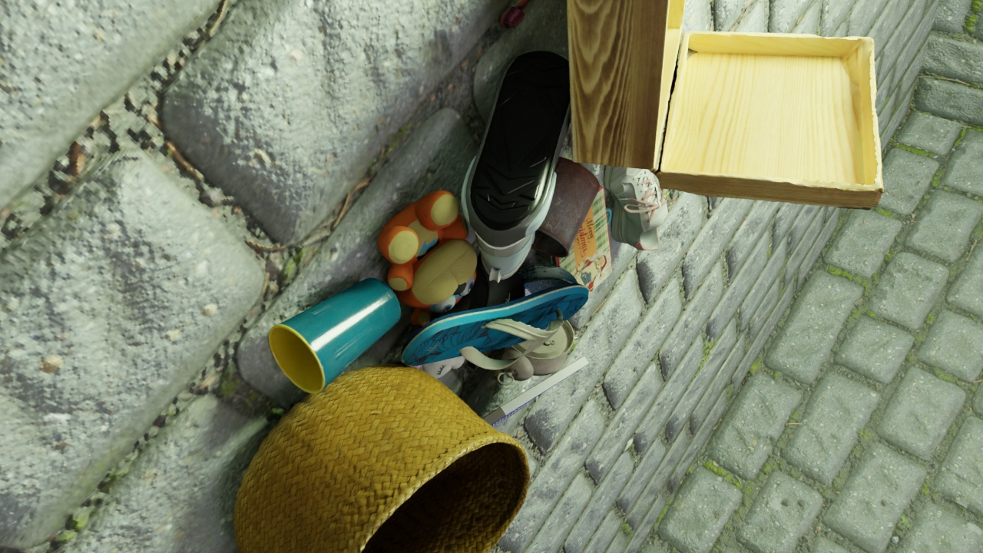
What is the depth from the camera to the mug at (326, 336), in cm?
72.0
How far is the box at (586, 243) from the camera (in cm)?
106.3
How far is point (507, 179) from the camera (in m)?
0.77
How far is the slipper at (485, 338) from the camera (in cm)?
85.8
